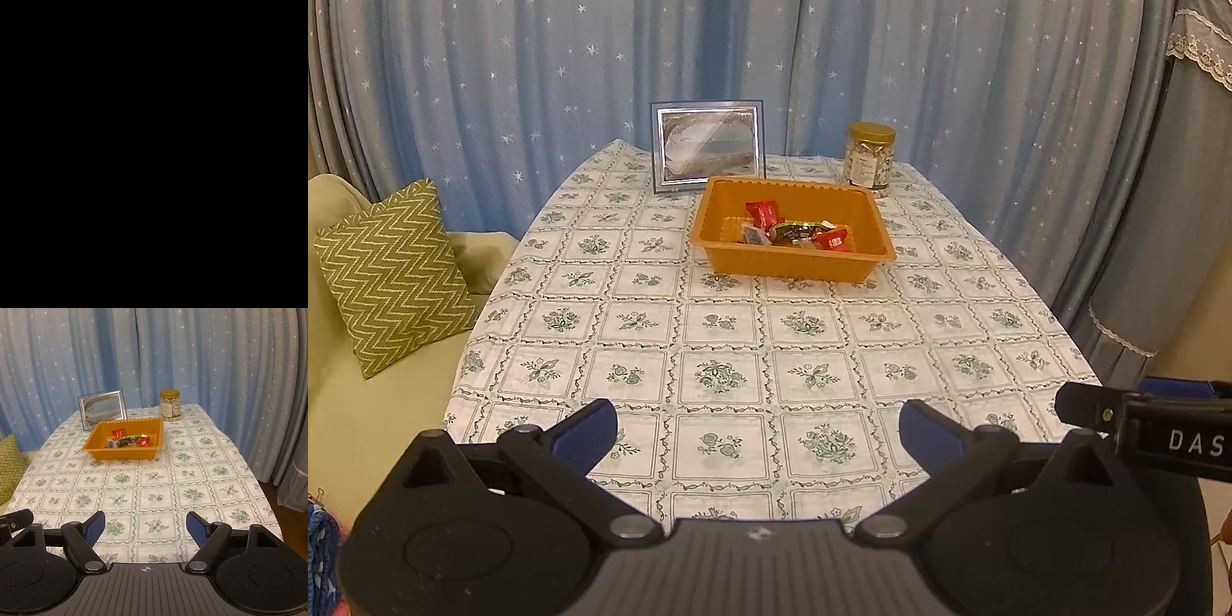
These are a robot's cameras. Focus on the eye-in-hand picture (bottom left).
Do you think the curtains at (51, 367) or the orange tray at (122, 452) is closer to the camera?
The orange tray.
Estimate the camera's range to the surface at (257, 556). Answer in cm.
5.5 centimeters.
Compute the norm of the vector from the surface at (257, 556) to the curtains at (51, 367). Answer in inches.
47.6 inches.
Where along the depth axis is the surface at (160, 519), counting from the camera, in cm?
39.6 centimeters.
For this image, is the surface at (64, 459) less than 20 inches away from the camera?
No.
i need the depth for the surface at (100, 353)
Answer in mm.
853 millimeters.
